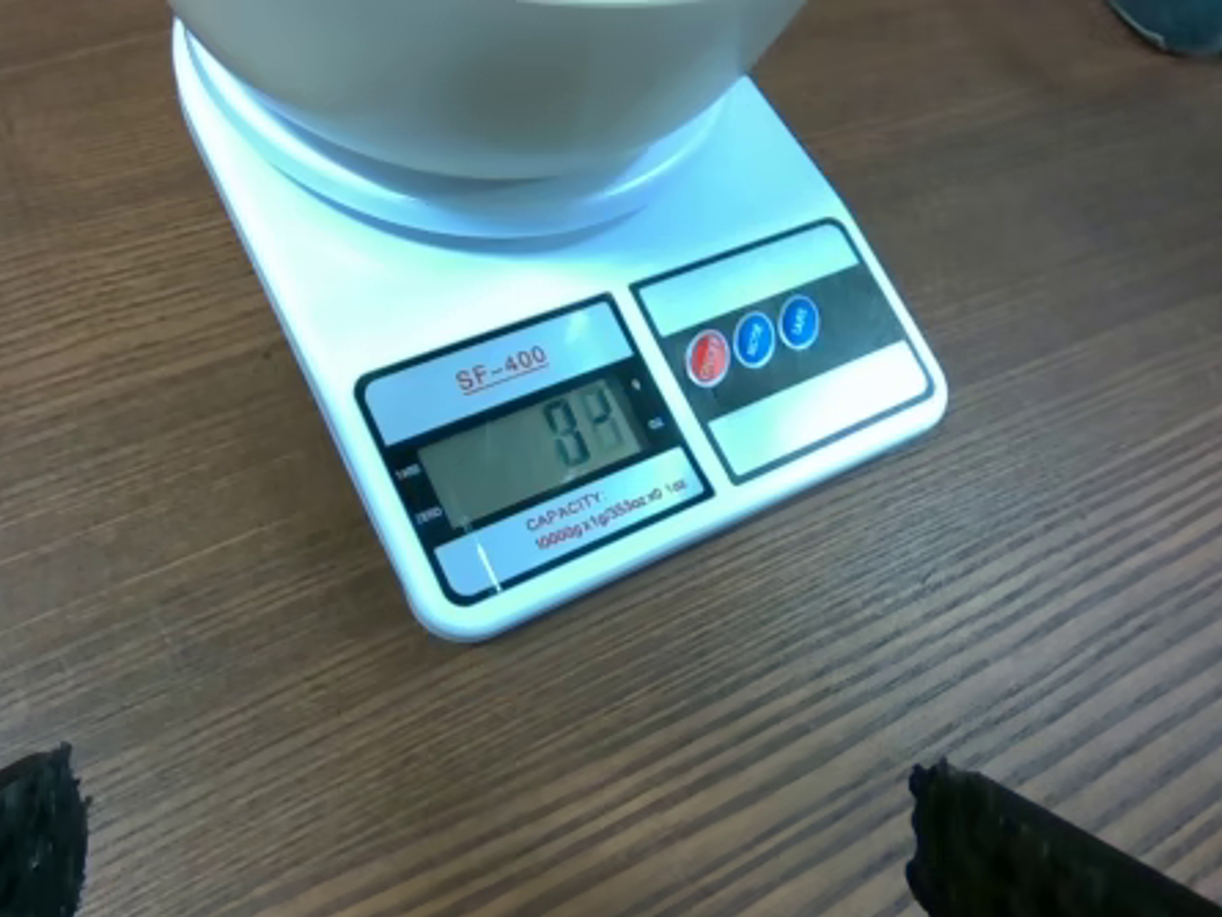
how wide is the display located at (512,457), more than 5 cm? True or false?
False.
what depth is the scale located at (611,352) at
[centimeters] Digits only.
21.3
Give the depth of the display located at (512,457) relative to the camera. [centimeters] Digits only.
20.0
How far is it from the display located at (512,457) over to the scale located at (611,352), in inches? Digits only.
1.5
